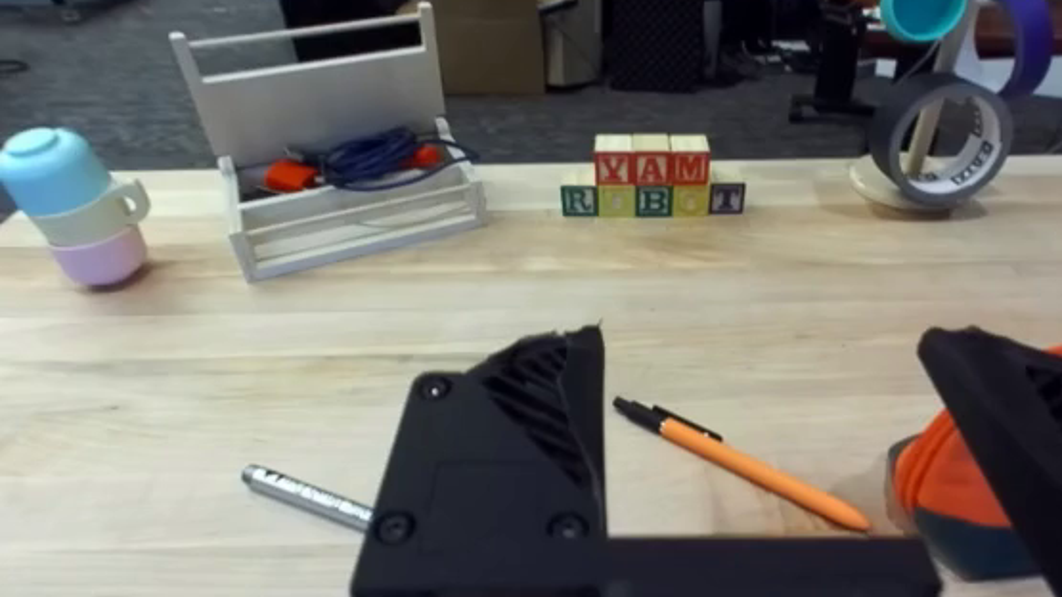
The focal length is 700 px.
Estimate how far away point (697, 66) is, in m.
3.15
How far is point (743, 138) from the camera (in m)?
2.79
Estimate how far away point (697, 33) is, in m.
3.06
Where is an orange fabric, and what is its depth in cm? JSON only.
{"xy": [942, 485], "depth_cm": 30.5}
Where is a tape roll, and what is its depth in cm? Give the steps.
Position in the image: (946, 186)
Endpoints: (876, 108), (998, 169)
Size in the image = sqrt((998 - 876)^2 + (169 - 108)^2) = 136 px
True size: about 10.3 cm
Depth = focal length * true size / size in the image = 700 * 10.3 / 136 = 53.0 cm
